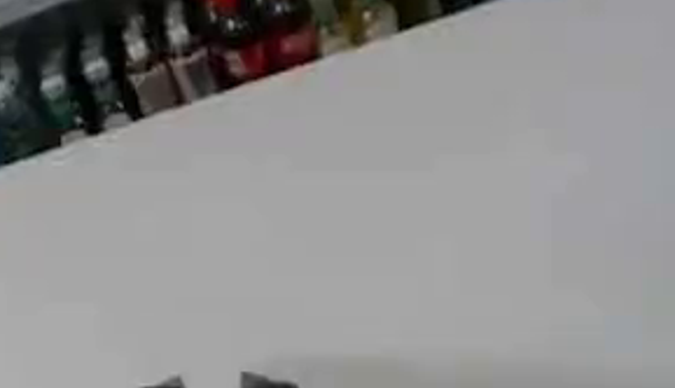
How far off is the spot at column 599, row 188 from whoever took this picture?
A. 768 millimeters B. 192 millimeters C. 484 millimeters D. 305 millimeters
D
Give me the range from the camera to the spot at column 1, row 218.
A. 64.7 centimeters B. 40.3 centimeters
B
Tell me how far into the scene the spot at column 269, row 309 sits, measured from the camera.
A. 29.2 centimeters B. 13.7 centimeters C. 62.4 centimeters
A
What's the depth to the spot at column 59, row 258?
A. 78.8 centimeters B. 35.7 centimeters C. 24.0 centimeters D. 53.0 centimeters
B
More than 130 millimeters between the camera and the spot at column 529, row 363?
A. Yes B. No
A
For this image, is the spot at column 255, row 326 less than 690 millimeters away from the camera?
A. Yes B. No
A
